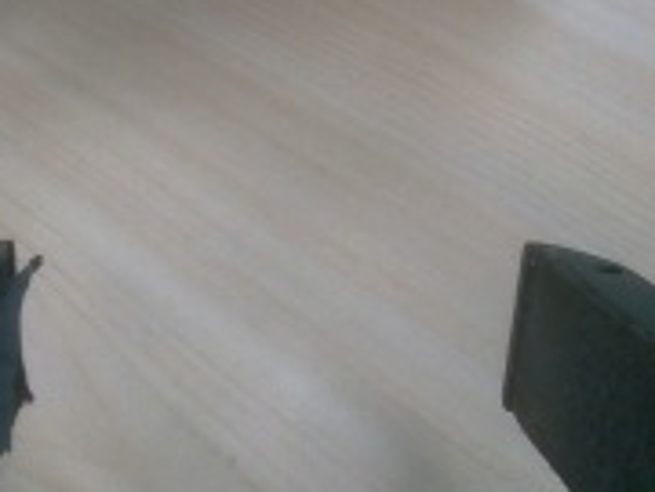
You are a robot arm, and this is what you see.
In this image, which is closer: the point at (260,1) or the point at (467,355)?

the point at (467,355)

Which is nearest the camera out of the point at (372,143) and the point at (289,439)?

the point at (289,439)

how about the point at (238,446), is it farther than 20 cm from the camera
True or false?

false

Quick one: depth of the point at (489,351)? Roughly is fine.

14 cm

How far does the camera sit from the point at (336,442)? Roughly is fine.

13 cm

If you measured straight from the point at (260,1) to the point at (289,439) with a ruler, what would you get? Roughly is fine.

10 cm

